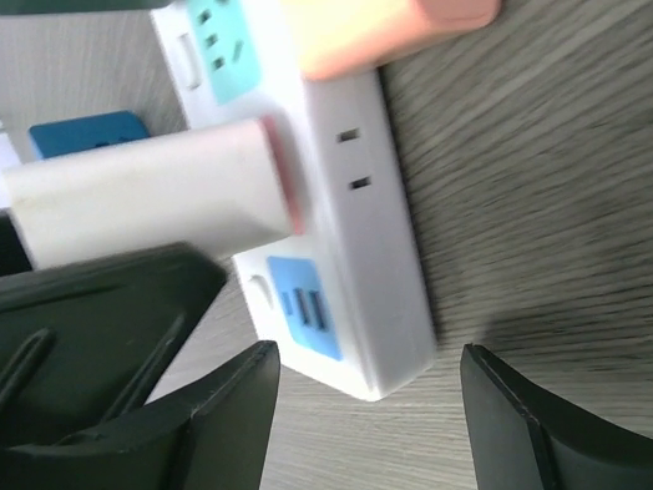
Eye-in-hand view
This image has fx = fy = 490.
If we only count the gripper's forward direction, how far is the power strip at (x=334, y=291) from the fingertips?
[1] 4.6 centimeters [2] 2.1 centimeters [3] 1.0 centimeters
3
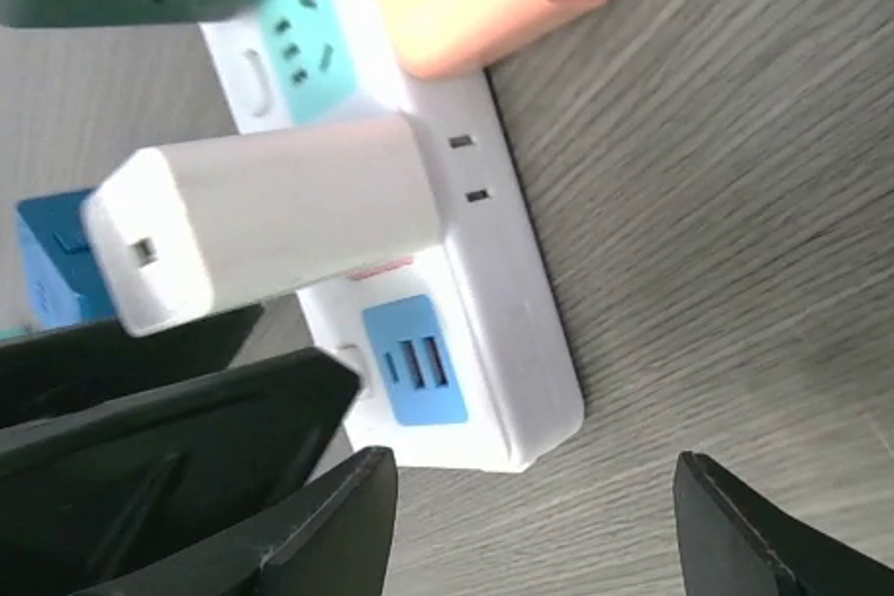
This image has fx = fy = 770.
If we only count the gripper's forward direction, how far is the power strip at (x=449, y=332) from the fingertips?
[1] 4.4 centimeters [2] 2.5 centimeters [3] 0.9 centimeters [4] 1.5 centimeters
1
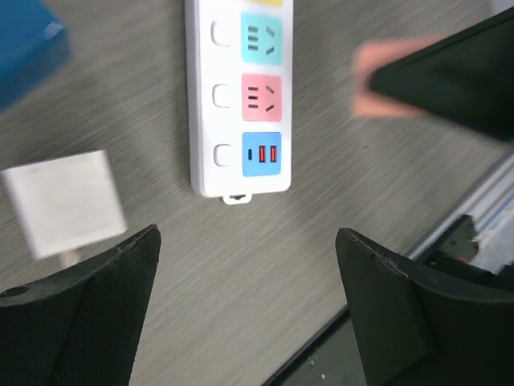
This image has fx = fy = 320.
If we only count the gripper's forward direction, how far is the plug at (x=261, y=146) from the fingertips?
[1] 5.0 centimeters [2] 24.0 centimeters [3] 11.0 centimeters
3
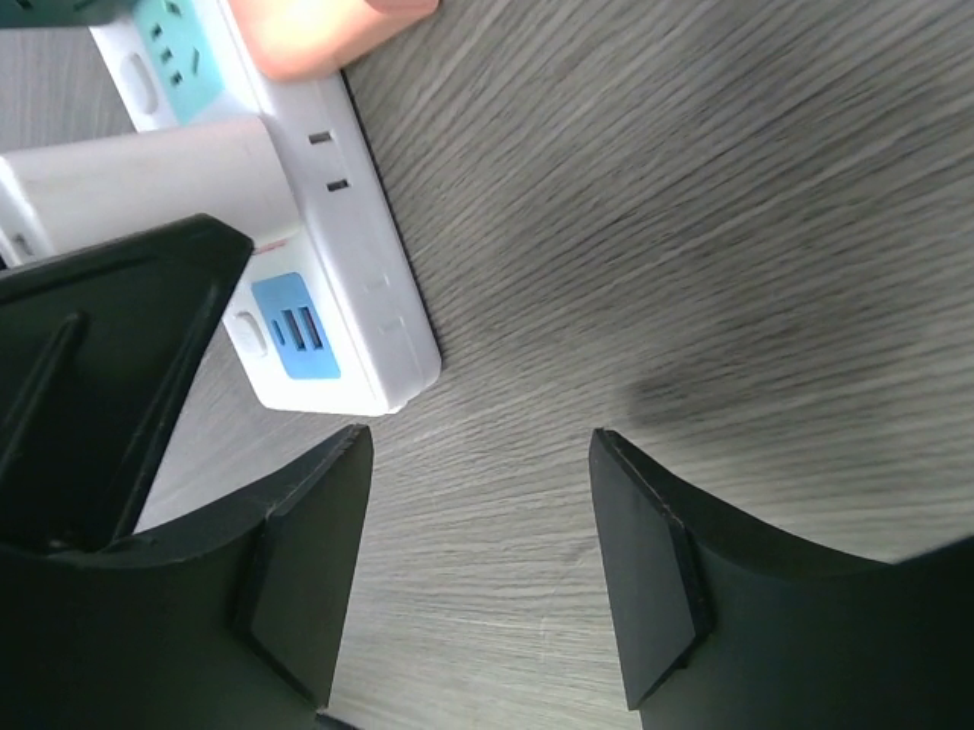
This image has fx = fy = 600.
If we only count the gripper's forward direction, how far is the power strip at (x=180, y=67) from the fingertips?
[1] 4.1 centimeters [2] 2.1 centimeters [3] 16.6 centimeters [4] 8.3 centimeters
4
